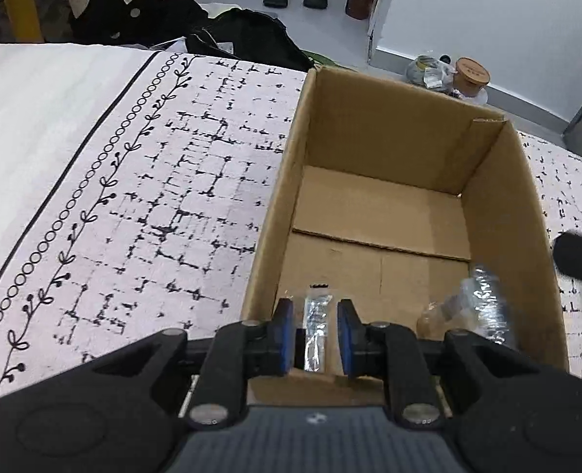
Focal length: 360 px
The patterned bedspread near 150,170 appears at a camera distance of 0.295 m.
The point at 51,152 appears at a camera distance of 0.295 m.
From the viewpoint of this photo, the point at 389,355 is 0.083 m away.
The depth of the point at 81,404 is 0.058 m.
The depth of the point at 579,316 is 0.252 m.
